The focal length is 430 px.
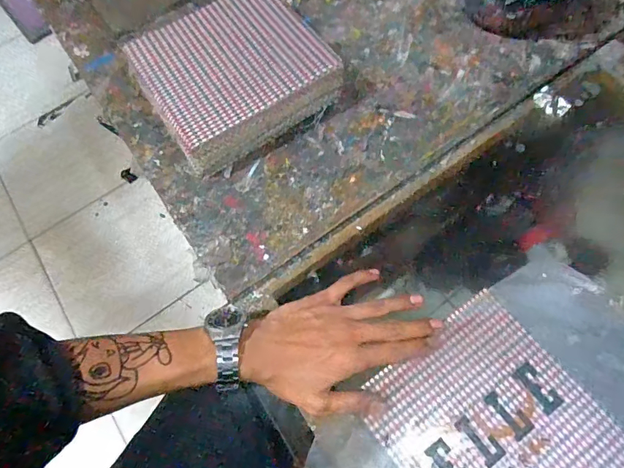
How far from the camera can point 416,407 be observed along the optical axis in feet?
1.300

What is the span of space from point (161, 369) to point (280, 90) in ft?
0.971

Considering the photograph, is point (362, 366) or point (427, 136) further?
point (427, 136)

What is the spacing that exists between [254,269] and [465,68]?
36.0 centimetres

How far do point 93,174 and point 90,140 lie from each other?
103 mm

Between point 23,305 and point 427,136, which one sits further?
point 23,305

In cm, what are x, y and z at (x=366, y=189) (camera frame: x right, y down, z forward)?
(6.0, -5.0, 47.9)

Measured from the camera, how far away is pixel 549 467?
376 mm

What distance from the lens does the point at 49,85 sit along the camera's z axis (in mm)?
1263

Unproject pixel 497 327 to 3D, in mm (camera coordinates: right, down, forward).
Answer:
(176, 89, 421)

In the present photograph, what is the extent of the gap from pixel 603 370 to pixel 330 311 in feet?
0.816

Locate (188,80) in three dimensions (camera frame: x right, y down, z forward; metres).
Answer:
(-0.134, -0.168, 0.456)

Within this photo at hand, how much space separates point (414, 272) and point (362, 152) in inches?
5.92

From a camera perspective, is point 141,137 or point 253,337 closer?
point 253,337

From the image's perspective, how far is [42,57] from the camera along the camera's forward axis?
1.245 metres

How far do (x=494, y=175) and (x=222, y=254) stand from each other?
1.026 ft

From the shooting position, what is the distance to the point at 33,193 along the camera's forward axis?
112.7cm

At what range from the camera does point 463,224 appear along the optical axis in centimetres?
46.4

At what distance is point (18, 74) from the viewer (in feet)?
4.035

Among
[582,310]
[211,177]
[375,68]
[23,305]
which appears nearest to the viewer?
[582,310]

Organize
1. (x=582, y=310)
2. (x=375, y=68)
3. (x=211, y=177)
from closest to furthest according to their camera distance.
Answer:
(x=582, y=310) < (x=211, y=177) < (x=375, y=68)

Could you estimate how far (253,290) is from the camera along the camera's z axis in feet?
1.450

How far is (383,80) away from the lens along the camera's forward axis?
21.17 inches
